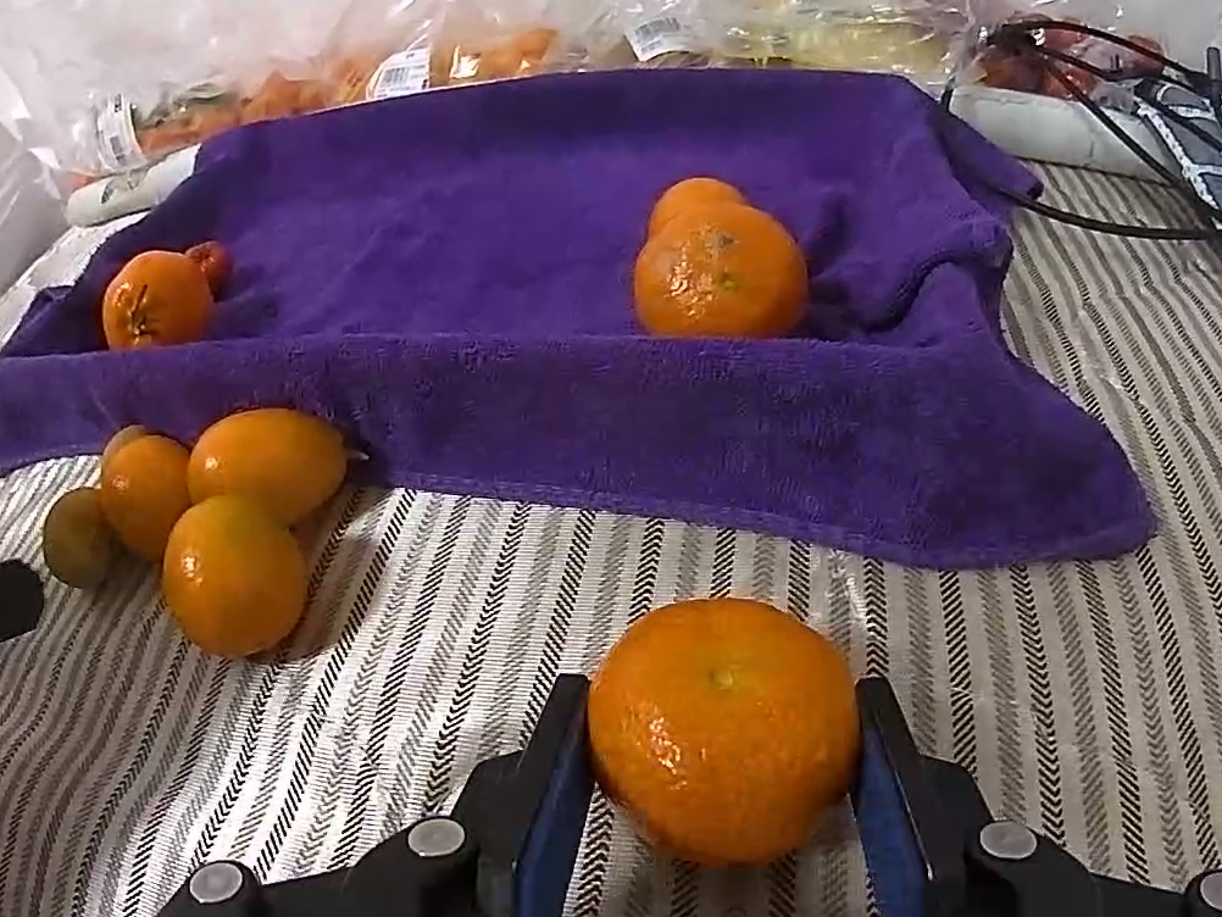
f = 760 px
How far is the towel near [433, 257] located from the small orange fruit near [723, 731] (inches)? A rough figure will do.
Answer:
8 inches
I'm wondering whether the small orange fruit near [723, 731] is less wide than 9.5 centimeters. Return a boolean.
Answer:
true
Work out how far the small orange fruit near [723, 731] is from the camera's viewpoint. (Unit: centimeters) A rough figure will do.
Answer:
10 centimeters
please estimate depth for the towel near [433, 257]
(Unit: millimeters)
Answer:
244 millimeters
